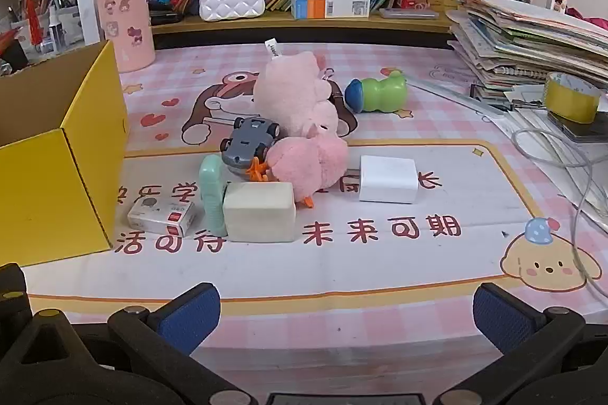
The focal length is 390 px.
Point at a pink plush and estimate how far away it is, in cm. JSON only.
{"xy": [290, 94], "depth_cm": 36.2}
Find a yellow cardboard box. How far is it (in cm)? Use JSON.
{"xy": [30, 144], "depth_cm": 20.5}
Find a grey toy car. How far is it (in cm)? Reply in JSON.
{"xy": [255, 134], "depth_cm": 34.9}
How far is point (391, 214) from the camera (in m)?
0.340
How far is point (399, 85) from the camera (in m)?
0.463
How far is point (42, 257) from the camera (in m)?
0.260
